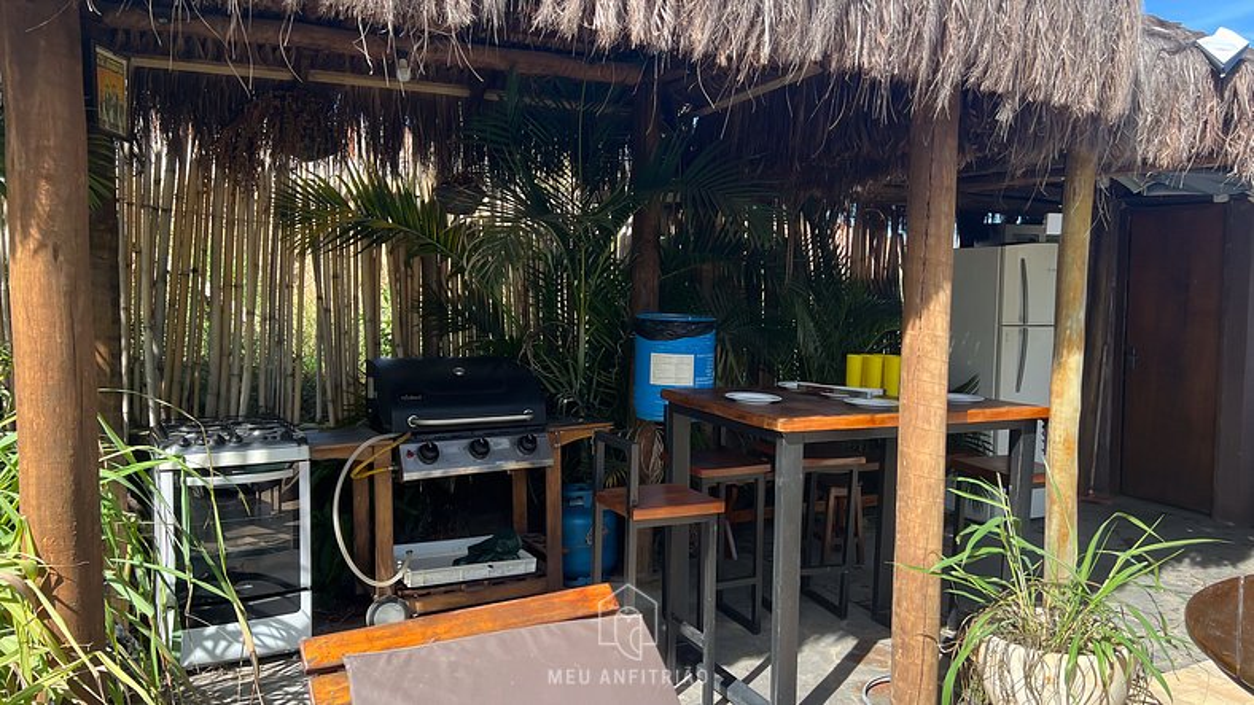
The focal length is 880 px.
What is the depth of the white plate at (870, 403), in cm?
335.2
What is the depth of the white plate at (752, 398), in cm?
343.8
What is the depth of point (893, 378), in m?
3.826
